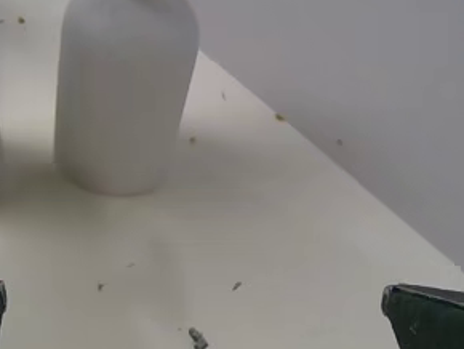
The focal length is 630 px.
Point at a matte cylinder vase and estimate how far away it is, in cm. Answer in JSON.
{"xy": [130, 32], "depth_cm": 31.6}
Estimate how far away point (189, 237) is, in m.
0.373
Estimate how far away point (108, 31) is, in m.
0.313
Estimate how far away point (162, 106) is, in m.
0.353
